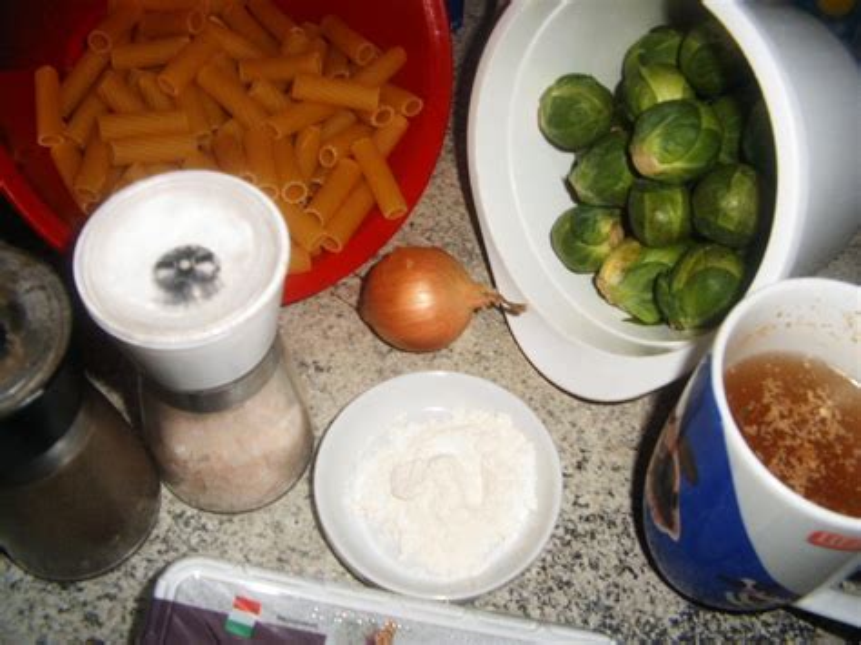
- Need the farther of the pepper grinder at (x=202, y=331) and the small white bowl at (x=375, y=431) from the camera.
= small white bowl
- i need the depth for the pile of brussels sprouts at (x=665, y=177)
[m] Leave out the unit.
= 0.523
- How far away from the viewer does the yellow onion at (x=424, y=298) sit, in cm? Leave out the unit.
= 54.3
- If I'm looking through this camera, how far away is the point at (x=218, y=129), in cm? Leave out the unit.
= 60.2
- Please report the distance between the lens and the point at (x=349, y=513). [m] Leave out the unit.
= 0.515
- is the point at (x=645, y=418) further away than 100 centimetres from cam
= No.
